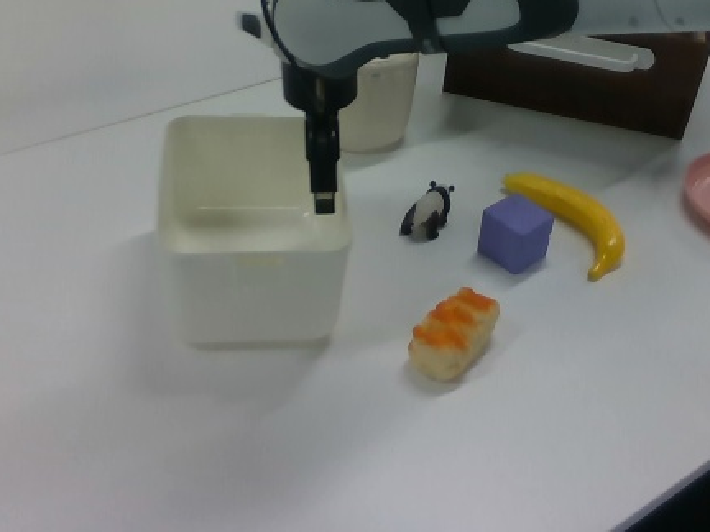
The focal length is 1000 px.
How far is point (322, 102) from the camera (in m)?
0.958
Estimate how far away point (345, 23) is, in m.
0.758
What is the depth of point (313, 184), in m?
0.968
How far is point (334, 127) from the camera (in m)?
0.995
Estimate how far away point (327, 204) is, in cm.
100.5
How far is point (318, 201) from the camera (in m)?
1.002
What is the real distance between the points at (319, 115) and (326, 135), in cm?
2.1
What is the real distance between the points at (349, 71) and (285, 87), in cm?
18.7
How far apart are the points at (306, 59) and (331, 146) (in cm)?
17.2
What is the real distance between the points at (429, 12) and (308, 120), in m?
0.304
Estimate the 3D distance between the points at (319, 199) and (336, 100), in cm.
10.6
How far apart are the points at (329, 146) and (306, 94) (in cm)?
5.5
